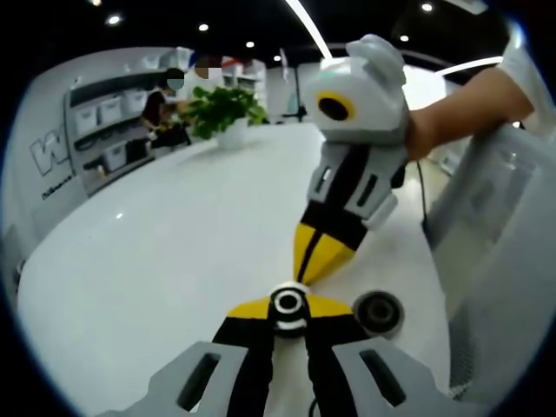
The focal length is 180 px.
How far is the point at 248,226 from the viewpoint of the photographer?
0.240 m

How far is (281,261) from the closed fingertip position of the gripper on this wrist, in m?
0.069

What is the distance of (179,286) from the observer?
157mm

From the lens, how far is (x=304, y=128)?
1.177 metres

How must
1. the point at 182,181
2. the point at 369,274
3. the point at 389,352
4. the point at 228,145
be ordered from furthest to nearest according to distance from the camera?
the point at 228,145
the point at 182,181
the point at 369,274
the point at 389,352

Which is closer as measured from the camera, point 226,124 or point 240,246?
point 240,246

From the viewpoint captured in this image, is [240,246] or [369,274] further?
[240,246]

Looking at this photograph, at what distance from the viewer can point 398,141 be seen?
0.361 ft

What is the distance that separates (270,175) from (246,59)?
4330 millimetres

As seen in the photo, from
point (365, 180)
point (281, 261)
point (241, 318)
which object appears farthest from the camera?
point (281, 261)

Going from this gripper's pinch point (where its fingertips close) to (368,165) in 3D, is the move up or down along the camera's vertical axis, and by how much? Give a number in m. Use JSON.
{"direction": "up", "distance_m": 0.095}

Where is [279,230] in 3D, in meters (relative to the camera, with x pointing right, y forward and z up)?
(-0.006, 0.228, -0.022)

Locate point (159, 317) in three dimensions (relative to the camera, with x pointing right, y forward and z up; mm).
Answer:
(-117, 123, -98)

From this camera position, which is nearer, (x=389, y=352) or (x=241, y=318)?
(x=389, y=352)

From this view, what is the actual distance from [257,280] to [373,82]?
18.4 centimetres

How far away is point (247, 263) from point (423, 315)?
0.586 ft

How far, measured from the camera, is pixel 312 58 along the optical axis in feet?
11.981

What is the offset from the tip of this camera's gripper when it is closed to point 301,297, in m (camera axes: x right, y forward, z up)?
(0.009, 0.007, -0.002)

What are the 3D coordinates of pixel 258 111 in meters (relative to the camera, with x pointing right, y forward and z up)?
(-0.108, 0.693, 0.428)

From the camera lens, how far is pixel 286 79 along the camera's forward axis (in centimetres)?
162.3

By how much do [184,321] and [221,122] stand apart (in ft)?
2.253

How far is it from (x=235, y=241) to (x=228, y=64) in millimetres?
3875

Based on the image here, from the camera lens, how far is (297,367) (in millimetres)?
92

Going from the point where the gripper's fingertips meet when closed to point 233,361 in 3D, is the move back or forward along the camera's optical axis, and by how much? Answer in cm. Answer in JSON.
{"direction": "back", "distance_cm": 6.6}

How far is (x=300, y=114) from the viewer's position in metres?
1.858

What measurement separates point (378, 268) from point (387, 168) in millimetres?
98

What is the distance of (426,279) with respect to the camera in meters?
0.135
